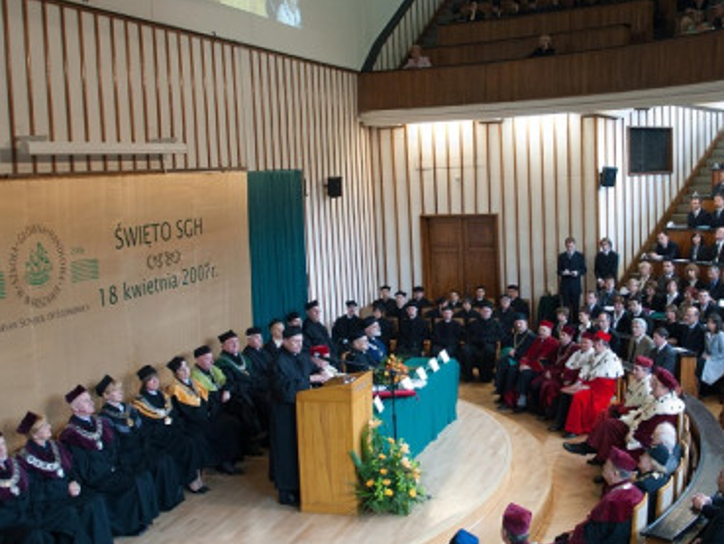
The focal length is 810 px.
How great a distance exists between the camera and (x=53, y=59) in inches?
286

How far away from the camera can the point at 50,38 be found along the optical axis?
724cm

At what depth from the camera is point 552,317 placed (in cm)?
1206

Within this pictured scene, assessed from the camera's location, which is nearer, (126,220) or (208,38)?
(126,220)

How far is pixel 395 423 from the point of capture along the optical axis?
23.2ft

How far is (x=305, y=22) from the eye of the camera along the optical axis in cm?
1118

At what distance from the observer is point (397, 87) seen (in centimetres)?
1235

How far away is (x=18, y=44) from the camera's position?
6.96 meters

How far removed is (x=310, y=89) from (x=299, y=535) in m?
6.81

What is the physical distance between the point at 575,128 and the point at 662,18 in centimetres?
238

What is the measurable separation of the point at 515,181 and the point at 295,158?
364 cm

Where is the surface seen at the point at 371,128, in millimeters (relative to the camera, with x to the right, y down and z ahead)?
(177, -2316, 13100)

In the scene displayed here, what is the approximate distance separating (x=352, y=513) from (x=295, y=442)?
2.38 feet

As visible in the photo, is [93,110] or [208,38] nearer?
[93,110]

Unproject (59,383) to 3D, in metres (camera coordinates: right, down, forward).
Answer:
(-2.41, 0.90, 6.93)

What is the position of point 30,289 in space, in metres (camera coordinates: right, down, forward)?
(-2.55, 0.13, 6.67)

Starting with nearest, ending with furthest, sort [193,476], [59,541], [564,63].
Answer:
1. [59,541]
2. [193,476]
3. [564,63]

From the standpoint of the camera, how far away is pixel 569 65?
440 inches

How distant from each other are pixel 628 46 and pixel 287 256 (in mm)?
5384

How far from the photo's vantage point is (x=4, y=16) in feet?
22.5

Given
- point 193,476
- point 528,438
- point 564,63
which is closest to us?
point 193,476

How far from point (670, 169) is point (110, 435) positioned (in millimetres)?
10100
